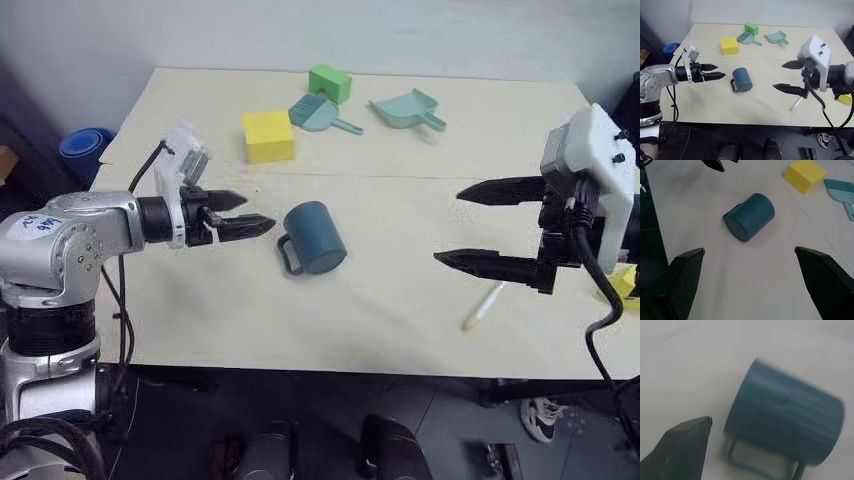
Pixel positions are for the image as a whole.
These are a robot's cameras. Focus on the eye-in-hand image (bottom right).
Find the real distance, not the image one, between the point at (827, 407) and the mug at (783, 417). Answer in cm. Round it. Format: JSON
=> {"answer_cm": 4}
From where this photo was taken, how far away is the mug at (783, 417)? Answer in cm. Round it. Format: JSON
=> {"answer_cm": 17}
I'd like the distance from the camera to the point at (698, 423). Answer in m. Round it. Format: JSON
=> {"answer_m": 0.09}
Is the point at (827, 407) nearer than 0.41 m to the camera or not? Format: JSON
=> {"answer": true}
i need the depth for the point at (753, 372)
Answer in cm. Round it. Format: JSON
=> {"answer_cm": 18}
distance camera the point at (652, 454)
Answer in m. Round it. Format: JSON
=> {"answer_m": 0.07}
